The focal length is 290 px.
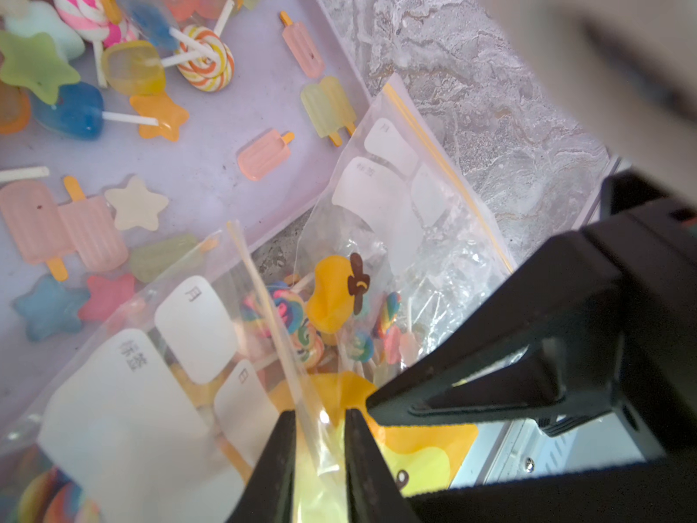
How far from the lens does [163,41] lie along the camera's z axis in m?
0.114

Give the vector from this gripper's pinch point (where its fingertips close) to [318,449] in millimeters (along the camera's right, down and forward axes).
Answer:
(-1, 10, 2)

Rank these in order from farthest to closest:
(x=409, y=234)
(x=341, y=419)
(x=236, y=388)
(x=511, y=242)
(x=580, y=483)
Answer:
(x=511, y=242) > (x=409, y=234) > (x=341, y=419) > (x=236, y=388) > (x=580, y=483)

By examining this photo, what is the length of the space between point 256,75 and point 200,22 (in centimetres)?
3.2

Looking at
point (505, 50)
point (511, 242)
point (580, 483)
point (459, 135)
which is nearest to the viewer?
point (580, 483)

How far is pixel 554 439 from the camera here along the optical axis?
0.929 feet

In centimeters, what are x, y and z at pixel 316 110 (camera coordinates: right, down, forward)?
(-1.9, -8.3, 16.9)

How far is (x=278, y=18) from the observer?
0.524 ft

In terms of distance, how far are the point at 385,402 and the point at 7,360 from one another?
0.428ft

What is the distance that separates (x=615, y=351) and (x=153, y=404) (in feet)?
0.421

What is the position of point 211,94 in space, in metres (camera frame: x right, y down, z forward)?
(-0.067, -0.076, 0.136)

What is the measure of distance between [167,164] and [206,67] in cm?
4.7

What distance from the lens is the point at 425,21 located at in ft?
0.777

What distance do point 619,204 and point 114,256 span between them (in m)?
0.174

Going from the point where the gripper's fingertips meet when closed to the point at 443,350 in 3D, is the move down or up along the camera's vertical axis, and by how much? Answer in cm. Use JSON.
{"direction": "up", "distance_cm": 2.4}

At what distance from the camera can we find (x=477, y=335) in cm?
8.8

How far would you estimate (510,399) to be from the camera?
0.109 meters

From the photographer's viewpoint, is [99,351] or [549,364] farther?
[549,364]

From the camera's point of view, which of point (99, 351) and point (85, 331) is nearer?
point (99, 351)

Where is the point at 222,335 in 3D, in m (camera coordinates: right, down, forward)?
(-0.038, 0.021, 0.086)

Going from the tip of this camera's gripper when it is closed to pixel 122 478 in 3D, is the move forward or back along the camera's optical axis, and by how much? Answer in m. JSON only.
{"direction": "back", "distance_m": 0.028}

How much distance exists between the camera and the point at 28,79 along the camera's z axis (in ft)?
0.293

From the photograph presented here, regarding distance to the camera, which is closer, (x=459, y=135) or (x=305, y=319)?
(x=305, y=319)

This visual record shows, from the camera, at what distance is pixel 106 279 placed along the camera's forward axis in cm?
10.7

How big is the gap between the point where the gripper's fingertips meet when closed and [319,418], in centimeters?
0.6

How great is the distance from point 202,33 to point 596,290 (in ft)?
0.561

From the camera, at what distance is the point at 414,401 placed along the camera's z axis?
0.101 metres
